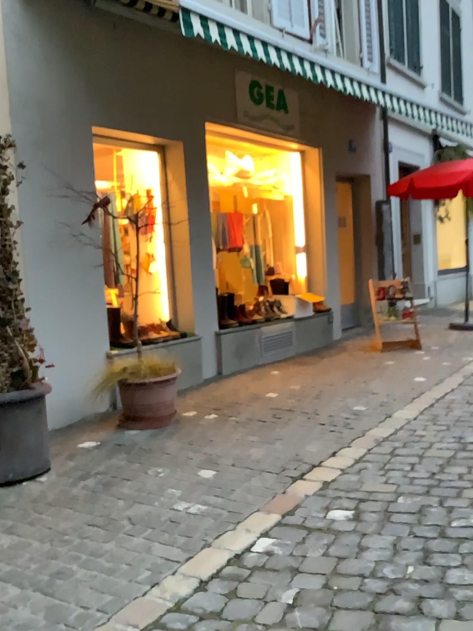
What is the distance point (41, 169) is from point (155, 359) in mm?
1513

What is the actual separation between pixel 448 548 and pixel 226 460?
62.8 inches

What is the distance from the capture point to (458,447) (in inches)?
159

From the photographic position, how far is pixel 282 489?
3.63 m

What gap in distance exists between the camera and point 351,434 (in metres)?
4.46

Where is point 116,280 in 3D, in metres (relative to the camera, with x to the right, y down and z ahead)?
(-0.83, -0.24, 4.81)

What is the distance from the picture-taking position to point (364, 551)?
2.84 m

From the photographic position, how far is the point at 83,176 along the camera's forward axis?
4.88 m

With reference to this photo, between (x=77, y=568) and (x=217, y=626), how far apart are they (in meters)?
0.76

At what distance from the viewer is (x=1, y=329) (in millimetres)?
3935

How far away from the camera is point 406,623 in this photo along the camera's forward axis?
229 centimetres

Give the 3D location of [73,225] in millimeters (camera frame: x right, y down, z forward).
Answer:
(-1140, -633, 4878)

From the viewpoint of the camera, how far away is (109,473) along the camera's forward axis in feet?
13.1

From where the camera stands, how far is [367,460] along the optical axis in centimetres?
400

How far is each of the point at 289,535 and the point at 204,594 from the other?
577 millimetres

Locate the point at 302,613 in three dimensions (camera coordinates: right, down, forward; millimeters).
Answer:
(230, 1041, 2430)
